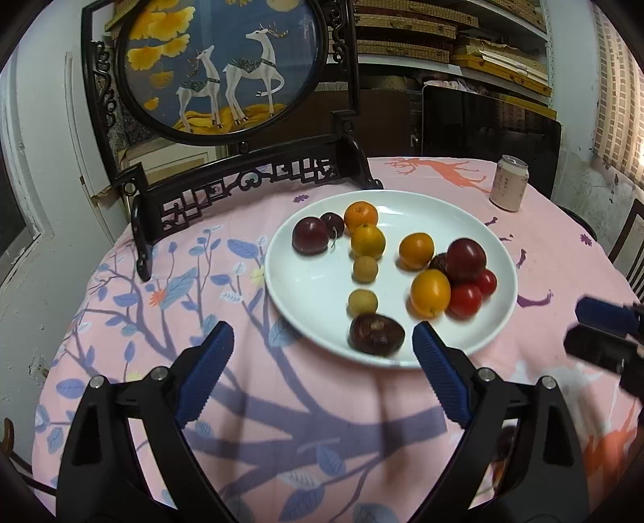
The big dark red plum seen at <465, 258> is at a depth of 0.179 m.
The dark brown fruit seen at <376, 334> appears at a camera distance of 0.160 m.
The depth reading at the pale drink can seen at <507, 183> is 0.322 m.
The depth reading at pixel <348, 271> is 0.253 m.
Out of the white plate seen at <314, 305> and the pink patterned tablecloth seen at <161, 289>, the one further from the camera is the pink patterned tablecloth.
